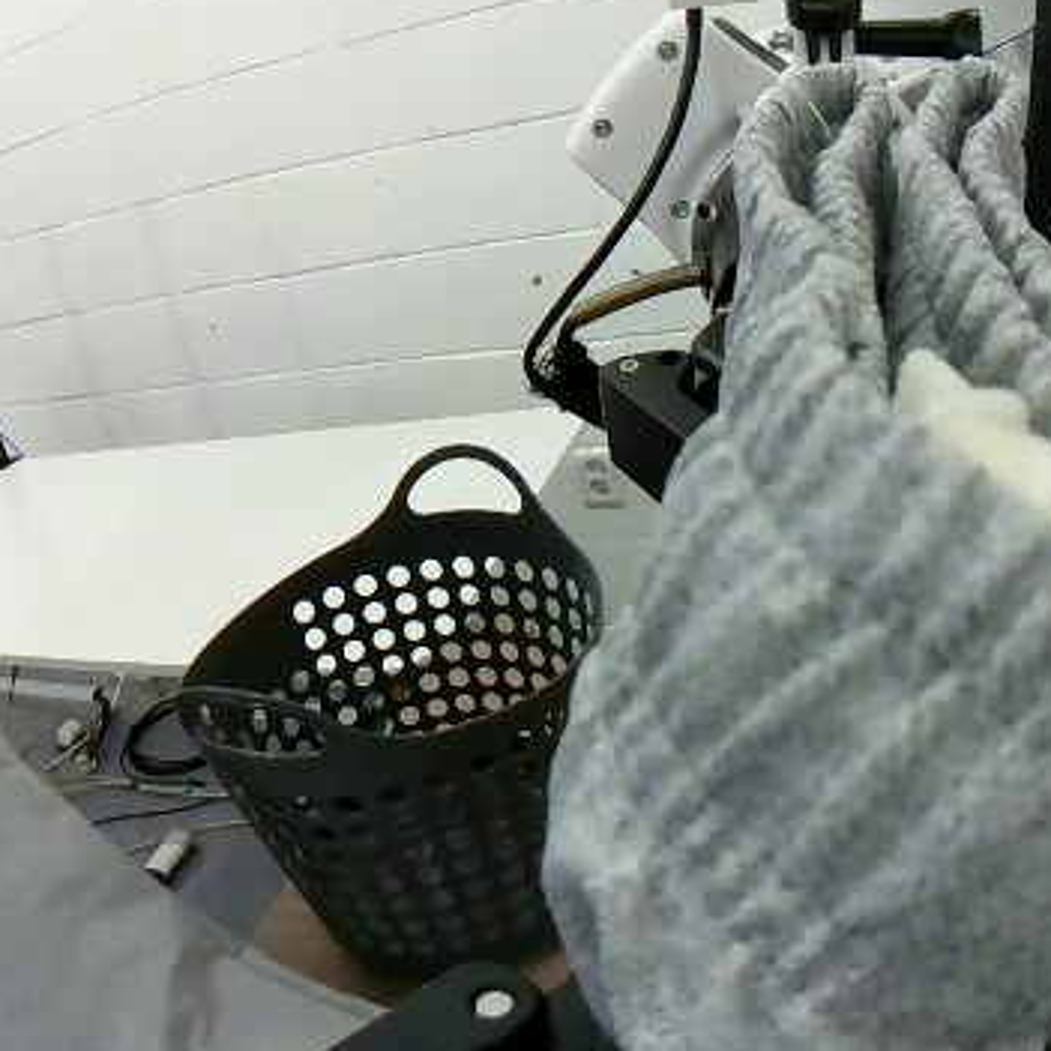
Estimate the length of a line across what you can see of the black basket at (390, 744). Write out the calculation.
Real size ≈ 22.4 cm
Edges: (281, 865), (599, 611)
Size in the image = √((599 - 281)² + (865 - 611)²) = 407 px
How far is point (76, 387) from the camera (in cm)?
223.7
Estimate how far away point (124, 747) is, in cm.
239.5
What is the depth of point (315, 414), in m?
2.082
